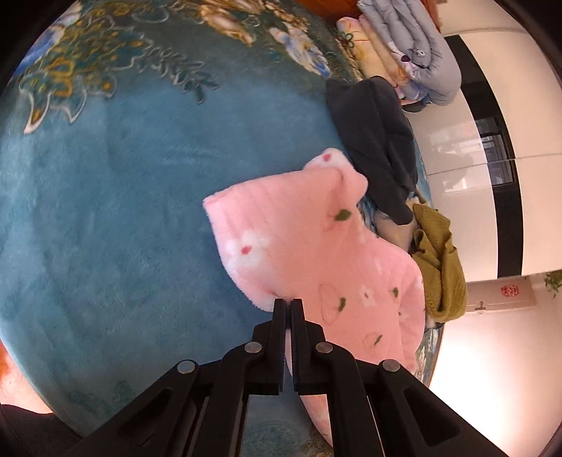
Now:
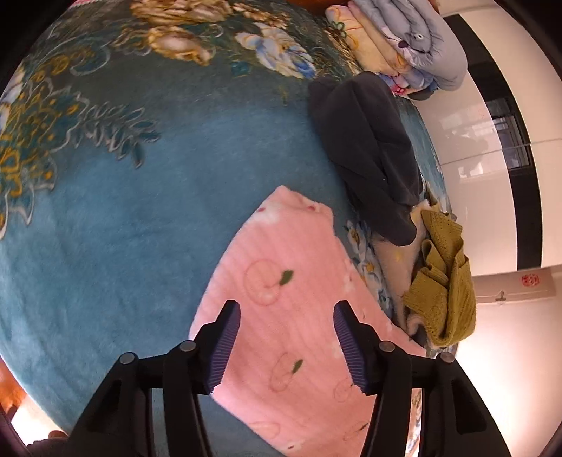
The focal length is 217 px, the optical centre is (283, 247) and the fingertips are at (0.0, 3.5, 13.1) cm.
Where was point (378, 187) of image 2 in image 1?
[384, 169]
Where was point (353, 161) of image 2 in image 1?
[365, 145]
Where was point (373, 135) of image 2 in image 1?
[383, 127]
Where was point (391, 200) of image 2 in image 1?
[394, 181]
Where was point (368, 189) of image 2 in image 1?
[376, 170]
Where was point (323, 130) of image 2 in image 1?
[339, 119]
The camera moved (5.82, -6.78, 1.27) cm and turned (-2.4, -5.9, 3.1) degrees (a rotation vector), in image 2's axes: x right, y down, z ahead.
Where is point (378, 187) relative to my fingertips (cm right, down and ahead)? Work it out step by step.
In image 1: (384, 169)
Lens distortion: too large to triangulate
Depth by eye ≈ 29.1 cm
Right of the camera ≈ 14.0 cm
Down from the camera ≈ -8.8 cm
From the fingertips = (right, down, depth) − fingertips = (14.0, -8.8, 29.1) − (0.0, 3.5, 13.1) = (14.0, -12.3, 16.0) cm
Would closing now pinch that exact spot? no
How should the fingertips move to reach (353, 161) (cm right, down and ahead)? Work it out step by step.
In image 1: (365, 145)
Lens distortion: too large to triangulate
Depth by eye ≈ 28.4 cm
Right of the camera ≈ 10.1 cm
Down from the camera ≈ -12.4 cm
From the fingertips = (right, down, depth) − fingertips = (10.1, -12.4, 28.4) − (0.0, 3.5, 13.1) = (10.1, -15.9, 15.3) cm
Would closing now pinch that exact spot? no
